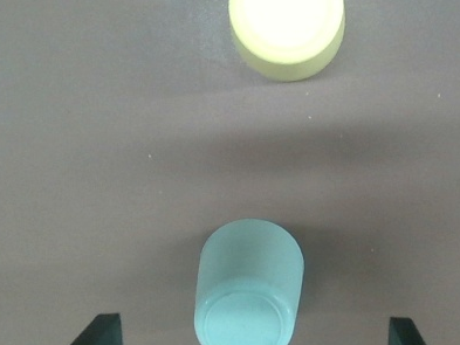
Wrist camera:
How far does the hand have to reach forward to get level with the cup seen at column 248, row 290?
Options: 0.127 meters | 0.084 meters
0.084 meters
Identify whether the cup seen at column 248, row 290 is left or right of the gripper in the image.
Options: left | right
left
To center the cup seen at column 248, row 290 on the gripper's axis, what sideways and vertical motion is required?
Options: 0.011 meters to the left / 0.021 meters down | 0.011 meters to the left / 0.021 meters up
0.011 meters to the left / 0.021 meters down
